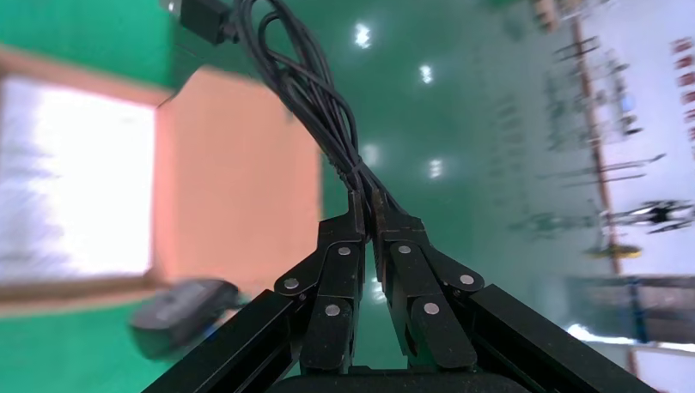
A string stretched from point (x=23, y=335) to point (x=81, y=118) would measure 23 centimeters.
A string stretched from point (x=94, y=111) to point (x=94, y=254) would measure 17 centimeters.
A string stretched from point (x=422, y=314) to point (x=156, y=128) would measure 47 centimeters.
Between point (x=23, y=335) and point (x=422, y=314), the object deeper in the scene is point (x=23, y=335).
The camera sees point (x=237, y=282) at a depth of 47 centimeters.
